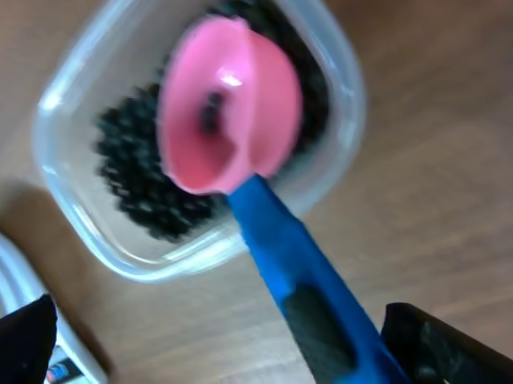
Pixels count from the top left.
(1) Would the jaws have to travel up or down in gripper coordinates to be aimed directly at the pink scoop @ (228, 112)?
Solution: up
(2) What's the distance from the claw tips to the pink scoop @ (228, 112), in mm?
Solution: 98 mm
